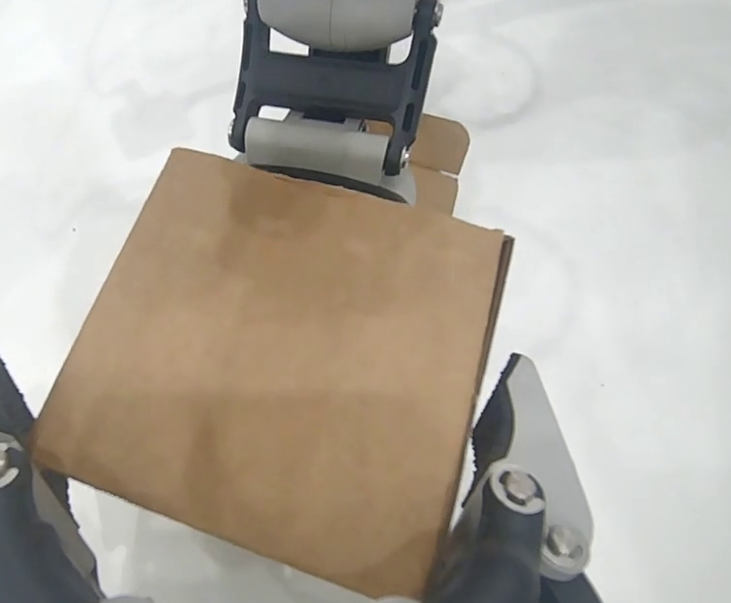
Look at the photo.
Where along the depth axis is the plain brown cardboard carton seen at (296, 283), counting from the camera? Use centimetres. Reply in plain English.
About 9.9 centimeters.
Seen from the camera, which is farther off, pixel (132, 425) or pixel (297, 155)? Reply in plain English.
Pixel (297, 155) is the more distant one.
Compute the depth of pixel (256, 322) in camera coordinates. Use centimetres. Reply in plain English.
9.4 centimeters or so.
Estimate how far from the lens pixel (350, 400) is. Use centimetres. Reply in plain English.
That's 9.6 centimeters.
what is distance of pixel (322, 408) to the camera
Use centimetres. Reply in plain English.
It's 9.4 centimeters away.
Pixel (475, 332): less than 20 centimeters from camera? Return a boolean.
true
